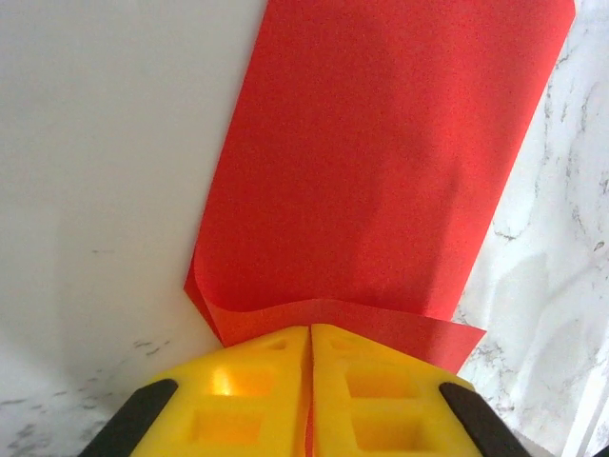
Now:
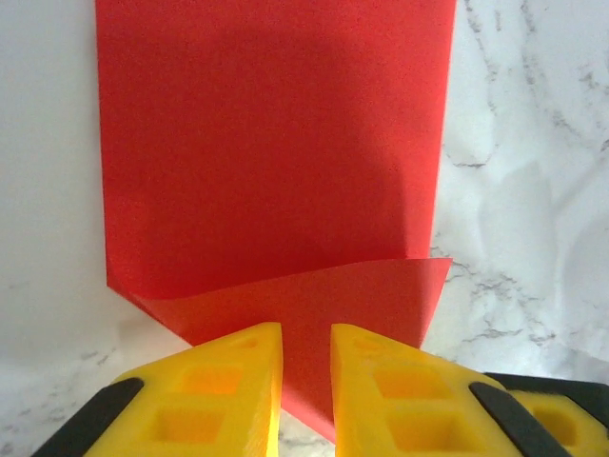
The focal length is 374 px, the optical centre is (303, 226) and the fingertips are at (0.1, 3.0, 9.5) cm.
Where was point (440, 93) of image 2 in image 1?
[505, 170]
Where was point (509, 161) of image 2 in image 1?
[532, 242]
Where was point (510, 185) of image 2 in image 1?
[526, 263]
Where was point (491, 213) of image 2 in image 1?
[505, 286]
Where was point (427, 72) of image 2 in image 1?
[500, 153]
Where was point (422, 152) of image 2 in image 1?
[473, 223]
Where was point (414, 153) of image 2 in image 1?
[466, 223]
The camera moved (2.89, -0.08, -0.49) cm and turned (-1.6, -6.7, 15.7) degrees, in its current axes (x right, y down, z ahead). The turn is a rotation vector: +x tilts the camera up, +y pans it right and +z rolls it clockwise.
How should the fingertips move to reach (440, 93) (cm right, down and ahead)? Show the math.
In image 1: (505, 170)
Lens distortion: small
With the camera's turn undone = (505, 170) rotated by (1.6, 6.7, -15.7) degrees = (540, 92)
Shift in x = 540 - 440 = 100 px
Pixels from centre = 540 - 303 = 237 px
Depth = (focal length × move right - pixels from centre × move ahead) / shift = (374 × 2.89 - 237 × (-0.49)) / 100 = (1080.86 - (-116.13)) / 100 = 1196.99 / 100 = 12.0 cm
Right of the camera = (x - centre x) × depth / focal length = (440 - 303) × 12.0 / 374 = 4.4 cm
Down from the camera = (y - centre y) × depth / focal length = (93 - 226) × 12.0 / 374 = -4.3 cm
From the fingertips = (right, down, depth) - fingertips = (4.4, -4.3, 12.0) - (0.1, 3.0, 9.5) = (4.3, -7.3, 2.5) cm
If I closed now, would that point be between the fingertips? no
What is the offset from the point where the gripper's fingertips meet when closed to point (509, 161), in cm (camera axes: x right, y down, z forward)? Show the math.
In image 1: (532, 242)
Lens distortion: small
With the camera's turn undone = (532, 242) rotated by (1.6, 6.7, -15.7) degrees = (591, 158)
Shift in x = 591 - 509 = 82 px
Pixels from centre = 591 - 303 = 288 px
Depth = (focal length × move right - pixels from centre × move ahead) / shift = (374 × 2.89 - 288 × (-0.49)) / 82 = (1080.86 - (-141.12)) / 82 = 1221.98 / 82 = 14.9 cm
Right of the camera = (x - centre x) × depth / focal length = (509 - 303) × 14.9 / 374 = 8.2 cm
Down from the camera = (y - centre y) × depth / focal length = (161 - 226) × 14.9 / 374 = -2.6 cm
From the fingertips = (right, down, depth) - fingertips = (8.2, -2.6, 14.9) - (0.1, 3.0, 9.5) = (8.1, -5.6, 5.4) cm
If I closed now, would that point be between the fingertips? no
